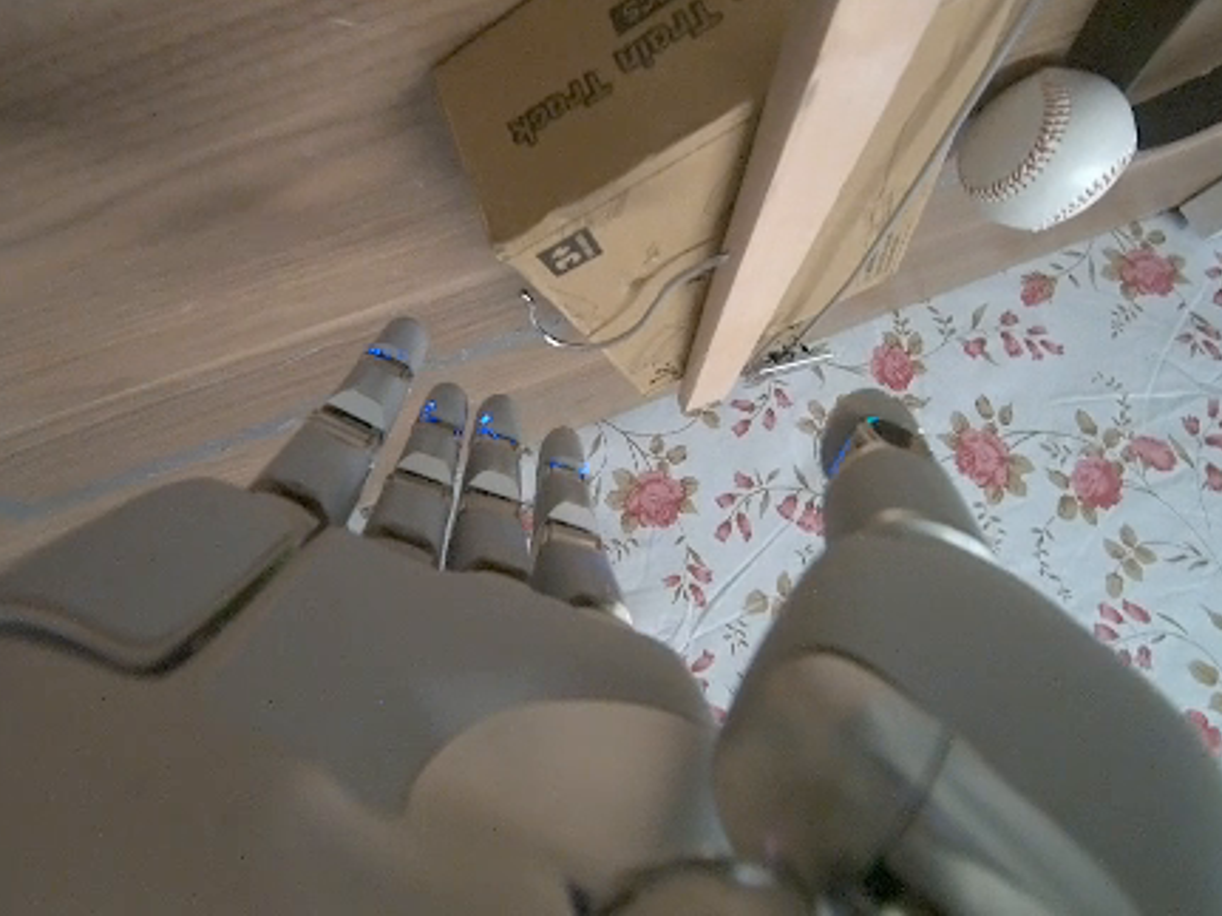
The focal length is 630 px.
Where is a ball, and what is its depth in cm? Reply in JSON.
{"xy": [1047, 146], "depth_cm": 30.6}
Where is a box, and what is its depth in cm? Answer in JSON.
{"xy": [599, 95], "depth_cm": 17.8}
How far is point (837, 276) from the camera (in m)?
0.31
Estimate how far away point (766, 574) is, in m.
0.63
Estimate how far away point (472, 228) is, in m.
0.28
